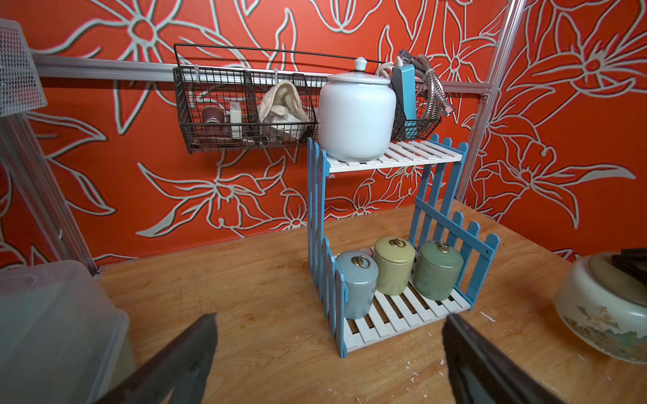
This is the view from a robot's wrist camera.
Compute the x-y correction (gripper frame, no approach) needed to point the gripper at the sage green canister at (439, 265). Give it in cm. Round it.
Shift 21cm to the right and 22cm down.
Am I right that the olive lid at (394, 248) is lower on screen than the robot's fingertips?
No.
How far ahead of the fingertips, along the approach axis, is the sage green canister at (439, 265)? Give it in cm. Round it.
26cm along the approach axis.
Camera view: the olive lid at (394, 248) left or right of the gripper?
The answer is right.
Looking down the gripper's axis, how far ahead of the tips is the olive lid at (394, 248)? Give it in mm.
292mm in the pointing direction.
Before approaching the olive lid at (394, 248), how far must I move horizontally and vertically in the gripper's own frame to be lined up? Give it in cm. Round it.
Go 13cm to the right and 20cm down.
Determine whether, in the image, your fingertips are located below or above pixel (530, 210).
In the image, the fingertips are below pixel (530, 210).
